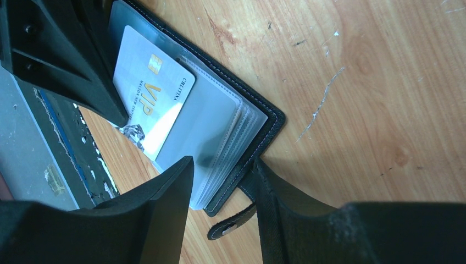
Q: lateral offset of the pale grey credit card at column 153, row 82 from the end effector's fingertips.
A) left 5 cm
B) right 5 cm
A) left 5 cm
Need the left-right offset of the card holder at column 269, row 125 wrt the fingertips.
A) left 3 cm
B) right 3 cm
B) right 3 cm
Forward distance along the approach axis, fingertips to the pale grey credit card at column 153, row 82?
A) 4 cm
B) 2 cm
A) 4 cm
How far from the camera would you say the card holder at column 269, row 125 is?
A) 7 cm
B) 3 cm
C) 2 cm
D) 13 cm
D) 13 cm
